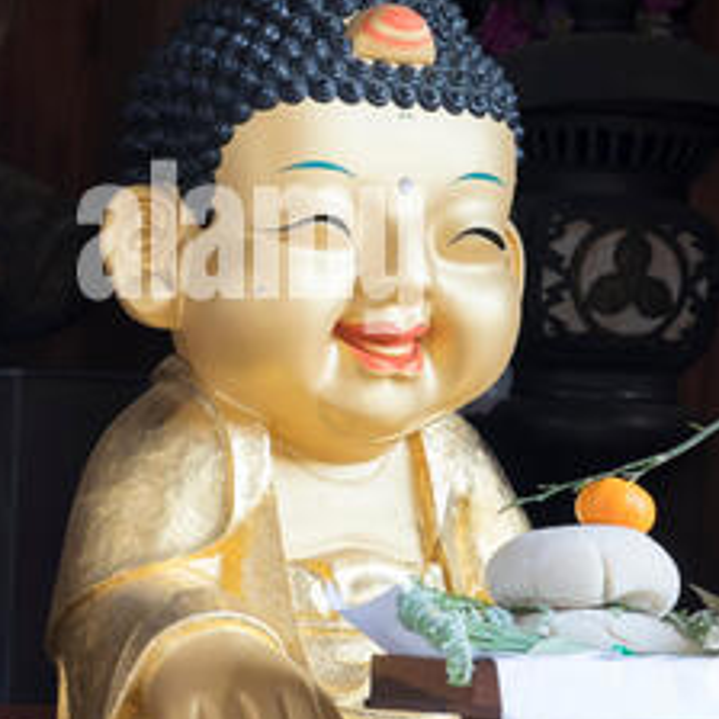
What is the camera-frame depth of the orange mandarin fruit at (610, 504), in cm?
218.0
